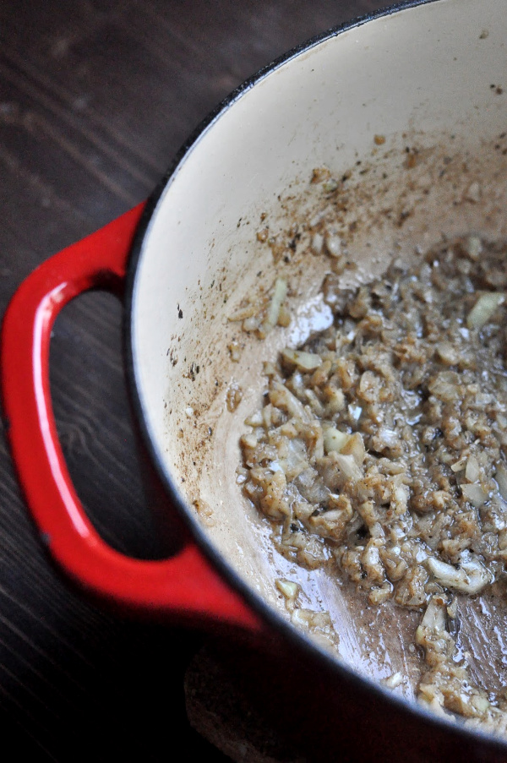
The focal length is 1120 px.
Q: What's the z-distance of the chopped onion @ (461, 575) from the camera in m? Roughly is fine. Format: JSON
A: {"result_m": 0.35}
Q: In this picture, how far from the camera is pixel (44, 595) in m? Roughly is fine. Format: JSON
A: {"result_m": 0.37}
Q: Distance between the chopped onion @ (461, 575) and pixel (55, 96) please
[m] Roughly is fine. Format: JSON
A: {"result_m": 0.24}
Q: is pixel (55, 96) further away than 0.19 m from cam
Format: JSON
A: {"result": true}
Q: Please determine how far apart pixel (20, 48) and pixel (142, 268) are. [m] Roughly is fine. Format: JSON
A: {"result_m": 0.18}
